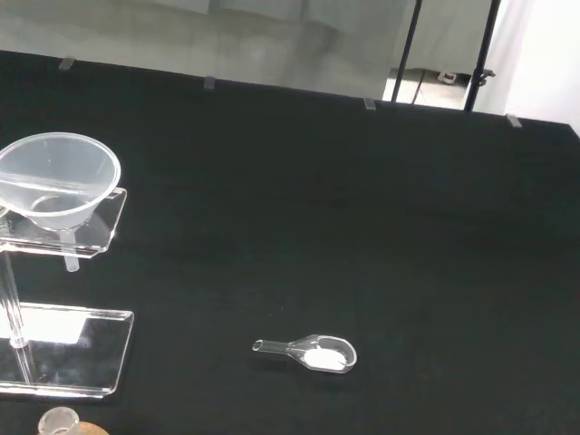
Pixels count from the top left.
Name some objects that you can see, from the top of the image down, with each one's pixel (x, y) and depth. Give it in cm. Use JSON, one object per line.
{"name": "black metal pole", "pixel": [472, 94], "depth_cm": 126.1}
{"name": "clear plastic funnel", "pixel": [56, 180], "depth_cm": 43.7}
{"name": "clear glass tube", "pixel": [9, 298], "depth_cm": 49.0}
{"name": "clear acrylic stand", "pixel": [46, 350], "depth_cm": 53.7}
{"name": "clear glass scoop", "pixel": [328, 353], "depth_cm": 57.9}

